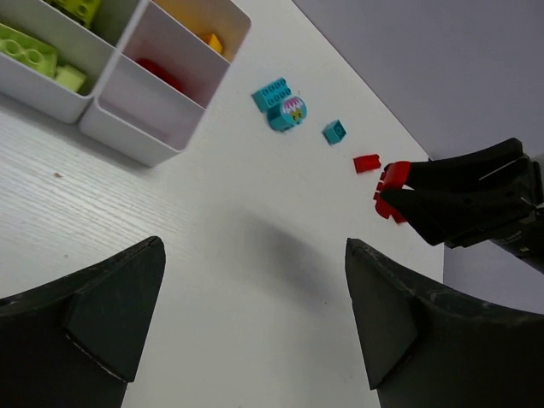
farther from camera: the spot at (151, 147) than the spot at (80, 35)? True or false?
True
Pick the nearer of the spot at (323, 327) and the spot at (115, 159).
spot at (115, 159)
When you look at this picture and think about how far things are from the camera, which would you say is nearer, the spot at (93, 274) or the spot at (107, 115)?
spot at (93, 274)
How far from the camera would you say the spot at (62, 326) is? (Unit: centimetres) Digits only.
7.5
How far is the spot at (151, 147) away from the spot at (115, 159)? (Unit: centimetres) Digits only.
5.6
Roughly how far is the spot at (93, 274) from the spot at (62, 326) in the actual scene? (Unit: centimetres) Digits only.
2.3
